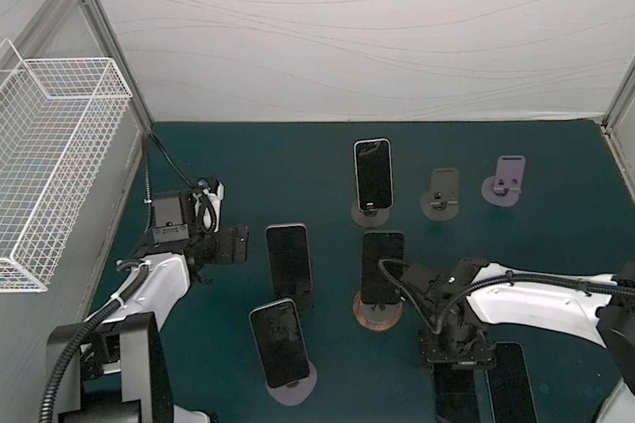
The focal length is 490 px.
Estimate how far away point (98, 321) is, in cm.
47.8
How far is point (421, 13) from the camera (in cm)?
103.3
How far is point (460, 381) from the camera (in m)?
0.845
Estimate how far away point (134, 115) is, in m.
1.220
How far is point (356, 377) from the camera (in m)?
0.850
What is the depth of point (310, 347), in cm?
91.0
